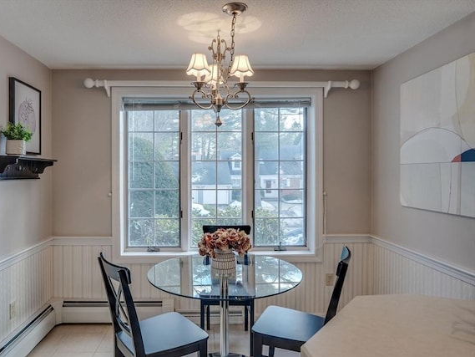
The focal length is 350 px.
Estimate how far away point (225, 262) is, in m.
2.322
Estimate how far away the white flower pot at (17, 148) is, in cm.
236.9
